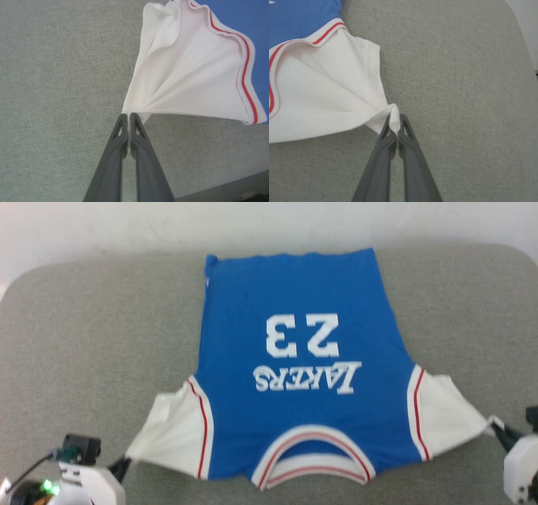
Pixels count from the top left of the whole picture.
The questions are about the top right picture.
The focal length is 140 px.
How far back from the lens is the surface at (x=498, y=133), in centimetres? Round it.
17 cm
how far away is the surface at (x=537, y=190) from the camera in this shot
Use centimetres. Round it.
16 cm
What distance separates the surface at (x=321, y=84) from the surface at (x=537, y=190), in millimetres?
284 mm
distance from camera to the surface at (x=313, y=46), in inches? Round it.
6 in
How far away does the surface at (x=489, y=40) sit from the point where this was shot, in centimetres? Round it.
24 cm
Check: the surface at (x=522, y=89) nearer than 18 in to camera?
yes
